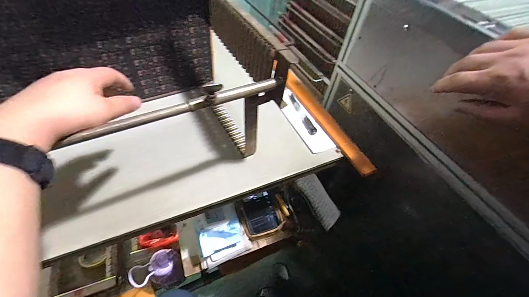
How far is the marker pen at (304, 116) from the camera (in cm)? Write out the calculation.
Edge pixels: (290, 94), (314, 134)
Real span across the view: about 11.1 cm
Apparent span = sqrt((314 - 290)^2 + (134 - 94)^2) = 47 px
Focal length: about 240 px
Depth = focal length * real span / apparent span = 240 * 11.1 / 47 = 56.7 cm
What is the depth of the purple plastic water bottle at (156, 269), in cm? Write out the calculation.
Edge pixels: (128, 272), (183, 272)
Real span across the view: about 15.8 cm
Apparent span = 183 - 128 = 55 px
Depth = focal length * real span / apparent span = 240 * 15.8 / 55 = 68.9 cm
